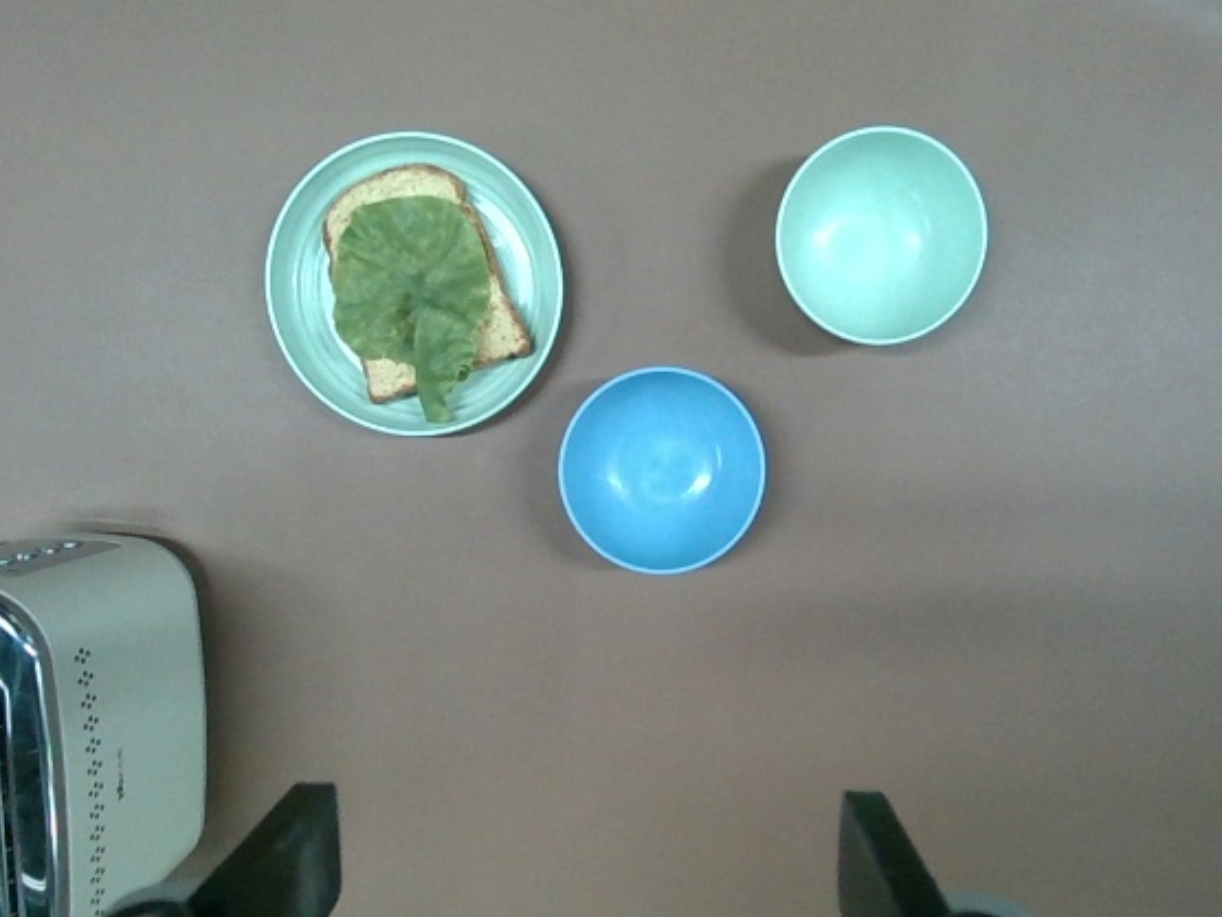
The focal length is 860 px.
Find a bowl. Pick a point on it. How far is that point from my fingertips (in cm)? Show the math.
Where the fingertips would meet: at (590, 837), depth ≈ 16.4 cm
Bowl: at (664, 449), depth ≈ 59.6 cm
Ahead = object depth - fingertip depth = 59.6 - 16.4 = 43.2 cm
Right of the fingertips ≈ 2.5 cm
Down from the fingertips ≈ -10.8 cm
Straight-line distance = √(ahead² + right² + down²) = √(43.2² + 2.5² + (-10.8)²) = 44.6 cm
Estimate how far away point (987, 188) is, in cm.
58.9
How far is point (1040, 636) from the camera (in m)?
0.628
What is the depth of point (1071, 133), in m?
0.585
